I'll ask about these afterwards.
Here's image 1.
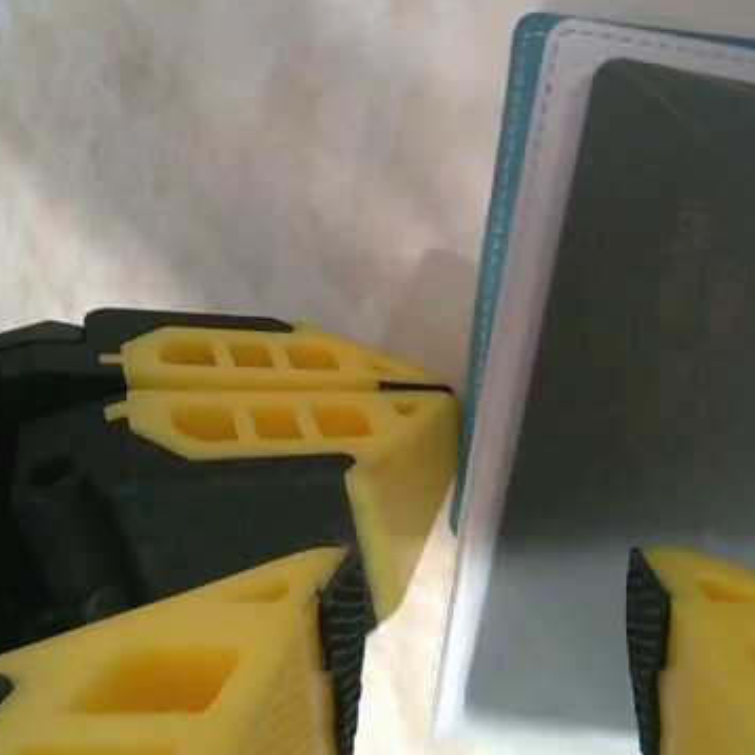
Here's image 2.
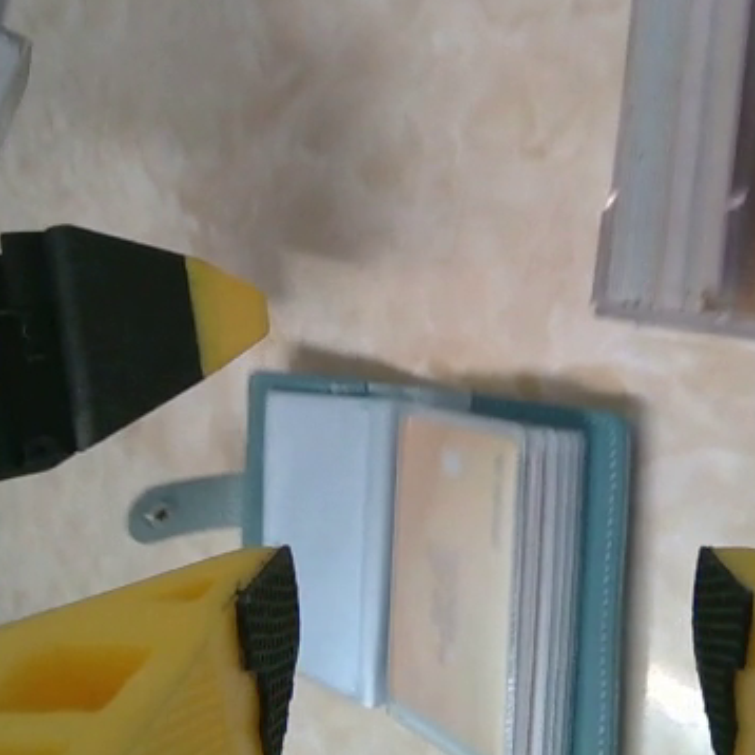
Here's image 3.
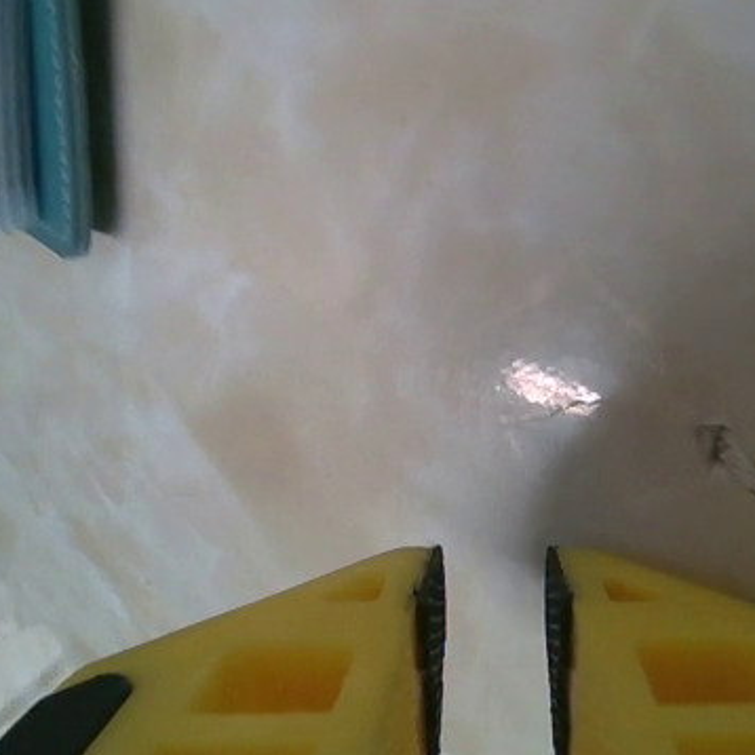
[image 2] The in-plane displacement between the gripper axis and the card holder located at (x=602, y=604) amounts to 0.028 m right and 0.097 m down.
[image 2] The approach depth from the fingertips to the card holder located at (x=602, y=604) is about 0.086 m.
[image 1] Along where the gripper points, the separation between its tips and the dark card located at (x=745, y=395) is 0.018 m.
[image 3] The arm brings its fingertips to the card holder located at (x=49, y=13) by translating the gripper 0.068 m left, 0.054 m up and 0.061 m forward.
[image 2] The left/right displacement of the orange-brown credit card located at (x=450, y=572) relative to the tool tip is 0.012 m left.
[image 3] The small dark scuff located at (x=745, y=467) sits 0.032 m from the gripper's fingertips.
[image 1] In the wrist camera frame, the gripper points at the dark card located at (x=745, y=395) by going up.
